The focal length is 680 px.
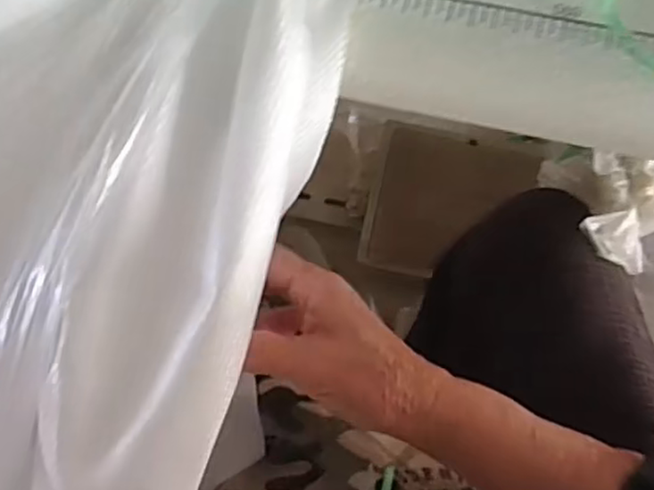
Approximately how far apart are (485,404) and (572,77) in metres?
0.16

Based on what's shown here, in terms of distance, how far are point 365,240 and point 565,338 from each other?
50.1 cm

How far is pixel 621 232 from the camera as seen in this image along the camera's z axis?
18.12 inches

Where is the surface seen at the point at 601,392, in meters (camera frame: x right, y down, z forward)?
(0.155, 0.082, 0.384)

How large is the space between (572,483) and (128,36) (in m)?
0.28

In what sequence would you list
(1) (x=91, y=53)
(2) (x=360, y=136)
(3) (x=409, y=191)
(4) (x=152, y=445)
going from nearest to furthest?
(4) (x=152, y=445) < (1) (x=91, y=53) < (3) (x=409, y=191) < (2) (x=360, y=136)

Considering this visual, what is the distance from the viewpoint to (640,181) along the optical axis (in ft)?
1.50

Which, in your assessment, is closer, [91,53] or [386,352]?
[91,53]

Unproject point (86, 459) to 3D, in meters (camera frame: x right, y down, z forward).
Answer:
(-0.088, 0.078, 0.259)

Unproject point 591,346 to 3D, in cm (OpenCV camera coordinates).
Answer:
(16.1, 6.0, 41.2)

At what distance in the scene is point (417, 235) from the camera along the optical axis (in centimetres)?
88.5

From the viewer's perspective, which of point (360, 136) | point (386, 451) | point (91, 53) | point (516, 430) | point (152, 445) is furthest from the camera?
point (360, 136)

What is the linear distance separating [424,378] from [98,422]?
152mm

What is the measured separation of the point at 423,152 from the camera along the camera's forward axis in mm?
862

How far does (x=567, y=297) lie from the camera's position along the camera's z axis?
449mm

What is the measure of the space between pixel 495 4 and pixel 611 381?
22.2 centimetres

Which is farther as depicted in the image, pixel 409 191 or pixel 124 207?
pixel 409 191

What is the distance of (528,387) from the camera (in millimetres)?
434

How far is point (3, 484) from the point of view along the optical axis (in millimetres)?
318

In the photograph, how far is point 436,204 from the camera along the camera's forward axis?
2.837 feet

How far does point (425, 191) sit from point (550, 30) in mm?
579

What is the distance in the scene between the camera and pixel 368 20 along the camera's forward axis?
0.986 feet

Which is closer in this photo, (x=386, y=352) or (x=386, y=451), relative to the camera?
(x=386, y=352)
